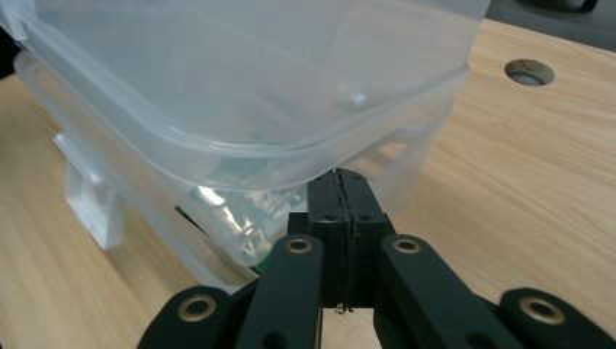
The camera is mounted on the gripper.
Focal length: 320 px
What's the distance to the spot at (458, 211) from the camera position? Roughly is fine. Write numbers in words. twenty-six centimetres
What's the distance to the spot at (305, 269) from the camera position? Roughly is fine. Write numbers in words. six centimetres
What's the distance to the spot at (55, 215) from the camera position? Roughly is fine. Write numbers in words. twenty-nine centimetres
What's the distance to the spot at (490, 131) from the camera position? Roughly is fine. Write numbers in words. thirty centimetres
What's the distance to the spot at (554, 256) from the camera position? Roughly is fine. Write numbers in words. twenty-three centimetres
What's the distance to the spot at (47, 169) from the camera position? Roughly is fine. Write numbers in words. thirty-three centimetres
